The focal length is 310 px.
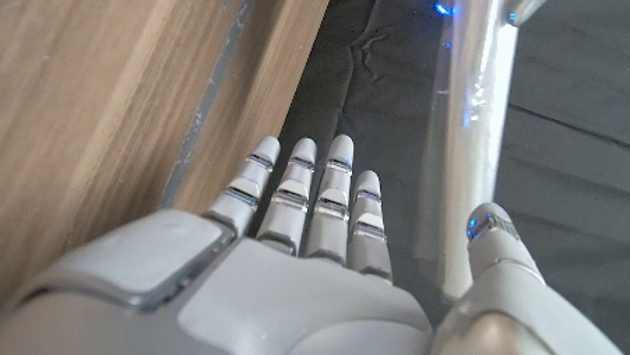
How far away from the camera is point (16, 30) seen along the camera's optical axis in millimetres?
116

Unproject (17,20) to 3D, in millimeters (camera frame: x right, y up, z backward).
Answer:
(-96, 47, -115)

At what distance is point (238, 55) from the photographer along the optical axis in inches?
10.89

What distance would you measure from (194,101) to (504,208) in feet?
1.66

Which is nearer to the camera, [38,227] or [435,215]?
[38,227]

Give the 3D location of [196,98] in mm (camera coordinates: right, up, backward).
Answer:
(-83, 51, -235)

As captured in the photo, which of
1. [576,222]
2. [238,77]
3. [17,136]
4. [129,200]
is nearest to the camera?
[17,136]

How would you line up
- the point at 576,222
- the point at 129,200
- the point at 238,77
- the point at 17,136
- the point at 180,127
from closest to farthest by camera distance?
the point at 17,136 → the point at 129,200 → the point at 180,127 → the point at 238,77 → the point at 576,222

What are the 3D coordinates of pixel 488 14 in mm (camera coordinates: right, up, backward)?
(114, 98, -194)

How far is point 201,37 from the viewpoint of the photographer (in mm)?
217

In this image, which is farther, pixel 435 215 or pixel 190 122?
pixel 435 215

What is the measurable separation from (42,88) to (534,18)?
0.71 meters

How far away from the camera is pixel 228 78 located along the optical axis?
0.27 m

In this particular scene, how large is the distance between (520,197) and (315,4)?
0.45 metres

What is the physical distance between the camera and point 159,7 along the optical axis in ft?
0.57

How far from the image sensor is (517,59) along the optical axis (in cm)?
54.3

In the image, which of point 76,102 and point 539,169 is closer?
point 76,102

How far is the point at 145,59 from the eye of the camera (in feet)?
0.58

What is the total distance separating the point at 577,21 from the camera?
1.796 feet

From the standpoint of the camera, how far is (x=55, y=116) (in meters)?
0.14

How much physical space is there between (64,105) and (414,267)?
18.74 inches

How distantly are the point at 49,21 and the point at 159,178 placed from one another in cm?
11.1

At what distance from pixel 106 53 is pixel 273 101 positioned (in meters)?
0.27
